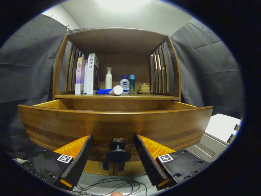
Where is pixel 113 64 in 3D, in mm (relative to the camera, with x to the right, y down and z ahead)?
(-125, -299, 641)

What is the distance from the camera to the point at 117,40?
43.9 cm

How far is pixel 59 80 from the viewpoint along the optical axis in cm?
29.7

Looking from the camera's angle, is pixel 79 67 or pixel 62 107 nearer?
pixel 62 107

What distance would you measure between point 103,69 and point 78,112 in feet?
1.930

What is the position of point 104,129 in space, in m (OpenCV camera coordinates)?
(-0.041, 0.061, 0.134)

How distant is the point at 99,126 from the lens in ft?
0.433

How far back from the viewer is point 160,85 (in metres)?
0.550

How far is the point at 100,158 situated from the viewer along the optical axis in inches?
5.37

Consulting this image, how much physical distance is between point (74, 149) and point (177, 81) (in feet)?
1.399

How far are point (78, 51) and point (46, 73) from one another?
53.2 cm

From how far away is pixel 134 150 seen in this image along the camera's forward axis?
0.483 ft

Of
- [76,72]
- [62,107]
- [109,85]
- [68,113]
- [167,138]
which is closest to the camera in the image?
[68,113]

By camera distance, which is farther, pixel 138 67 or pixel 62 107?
pixel 138 67

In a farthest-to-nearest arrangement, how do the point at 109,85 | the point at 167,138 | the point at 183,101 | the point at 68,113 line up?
the point at 183,101, the point at 109,85, the point at 167,138, the point at 68,113

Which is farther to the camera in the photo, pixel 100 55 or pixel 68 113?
pixel 100 55

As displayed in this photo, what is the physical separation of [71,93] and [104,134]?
41.1 centimetres

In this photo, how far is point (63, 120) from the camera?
12.0cm

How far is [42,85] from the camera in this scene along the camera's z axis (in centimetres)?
54.3

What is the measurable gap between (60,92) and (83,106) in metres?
0.138

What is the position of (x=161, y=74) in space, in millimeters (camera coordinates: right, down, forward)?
(195, -163, 513)

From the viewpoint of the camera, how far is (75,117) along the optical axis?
0.405 ft

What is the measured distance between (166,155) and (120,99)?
267 mm
